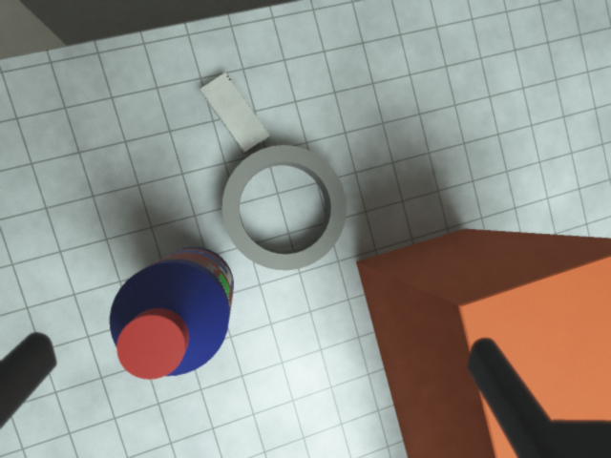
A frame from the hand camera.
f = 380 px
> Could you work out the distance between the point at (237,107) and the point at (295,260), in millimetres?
137 mm
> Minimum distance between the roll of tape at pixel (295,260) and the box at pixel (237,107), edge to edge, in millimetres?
6 mm
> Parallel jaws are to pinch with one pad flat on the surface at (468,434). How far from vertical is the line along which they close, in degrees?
90°
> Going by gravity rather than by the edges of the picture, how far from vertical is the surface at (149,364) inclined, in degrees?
90°
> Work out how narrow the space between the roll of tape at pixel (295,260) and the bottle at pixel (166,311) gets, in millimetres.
16 mm
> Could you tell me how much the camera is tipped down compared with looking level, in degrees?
81°
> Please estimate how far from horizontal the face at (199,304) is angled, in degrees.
57°
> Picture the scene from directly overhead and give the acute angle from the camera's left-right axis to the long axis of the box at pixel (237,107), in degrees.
54°
